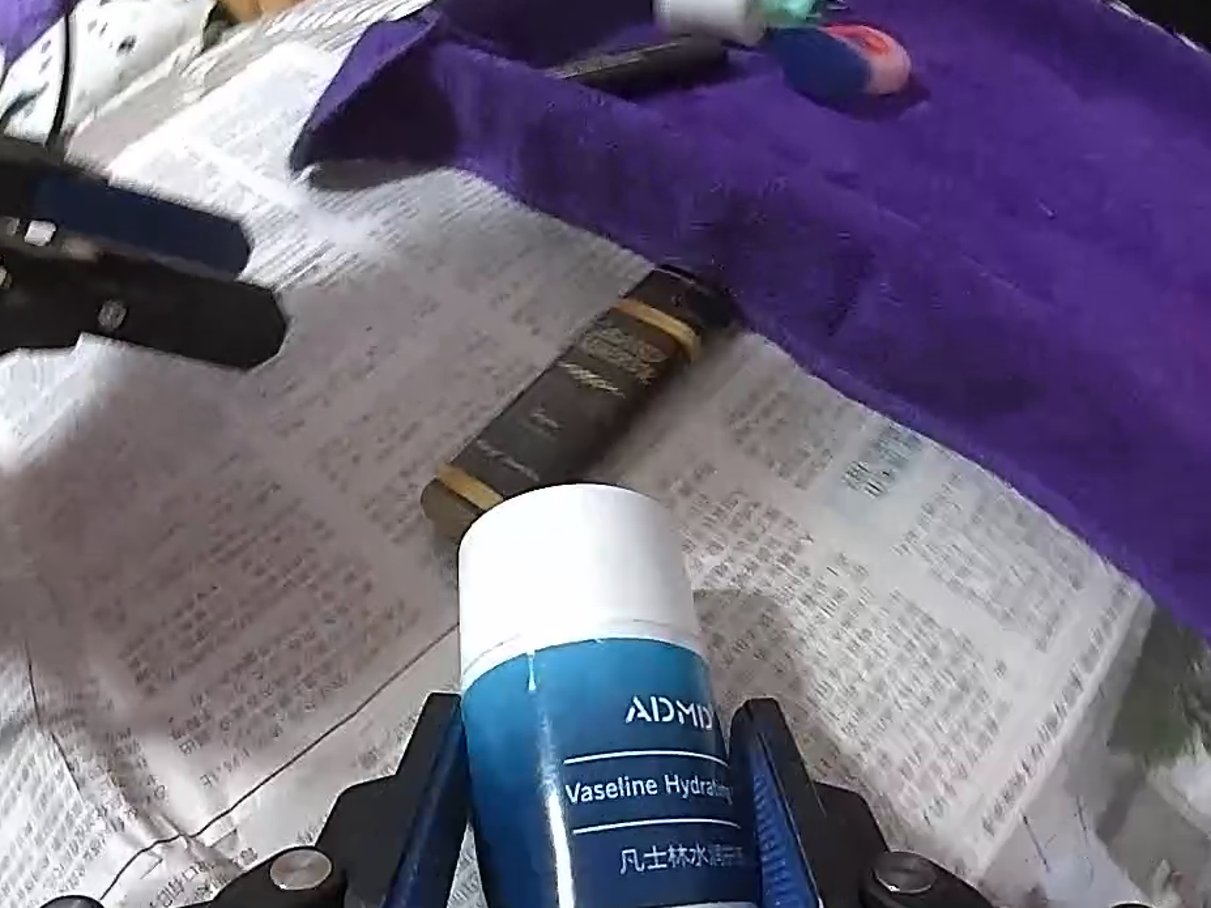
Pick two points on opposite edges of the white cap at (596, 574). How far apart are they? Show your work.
Physical size ≈ 3.2 cm
Edges: (459, 595), (682, 561)
Size in pixels = √((682 − 459)² + (595 − 561)²) = 226 px
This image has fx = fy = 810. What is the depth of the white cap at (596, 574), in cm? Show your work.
Distance from the camera = focal length × physical size / size in pixels = 810 × 3.2 / 226 = 11.5 cm
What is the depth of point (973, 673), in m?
0.128
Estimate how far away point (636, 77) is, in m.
0.228
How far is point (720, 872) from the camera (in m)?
0.086
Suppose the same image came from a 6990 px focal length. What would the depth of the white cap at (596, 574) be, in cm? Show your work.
Distance from the camera = focal length × physical size / size in pixels = 6990 × 3.2 / 226 = 99.0 cm
